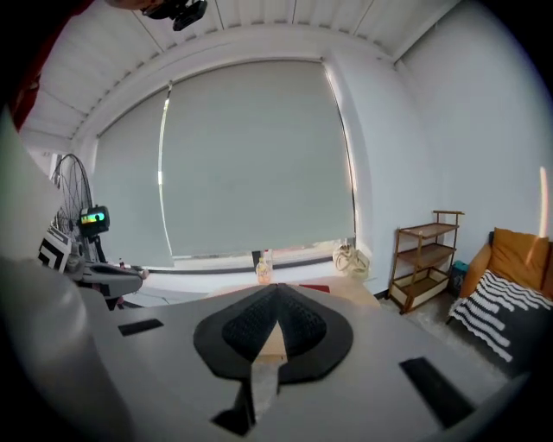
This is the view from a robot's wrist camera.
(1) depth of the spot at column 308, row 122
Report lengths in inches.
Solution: 39.1 inches
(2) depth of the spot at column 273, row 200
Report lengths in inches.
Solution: 41.5 inches
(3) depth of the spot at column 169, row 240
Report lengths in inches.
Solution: 41.0 inches
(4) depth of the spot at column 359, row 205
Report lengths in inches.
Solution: 41.2 inches
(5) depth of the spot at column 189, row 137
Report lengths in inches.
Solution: 37.5 inches
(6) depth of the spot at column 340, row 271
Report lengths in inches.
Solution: 36.7 inches
